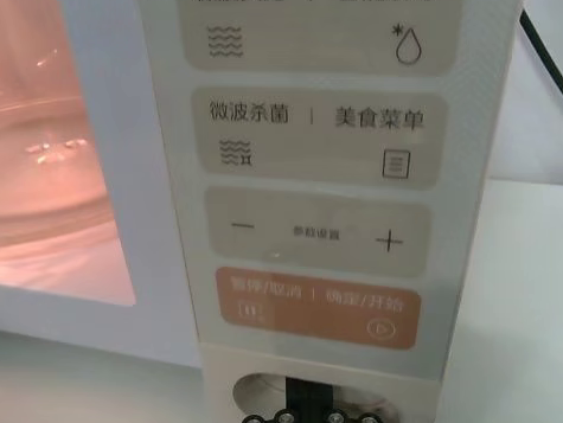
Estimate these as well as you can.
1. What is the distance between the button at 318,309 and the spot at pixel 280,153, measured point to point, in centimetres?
~4.9 centimetres
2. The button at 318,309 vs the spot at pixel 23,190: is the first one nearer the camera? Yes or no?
Yes
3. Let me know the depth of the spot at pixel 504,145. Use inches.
15.2 inches.
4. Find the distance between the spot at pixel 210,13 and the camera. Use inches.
It's about 4.0 inches away.
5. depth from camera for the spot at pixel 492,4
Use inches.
3.4 inches.
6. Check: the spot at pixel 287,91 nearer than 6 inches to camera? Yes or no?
Yes
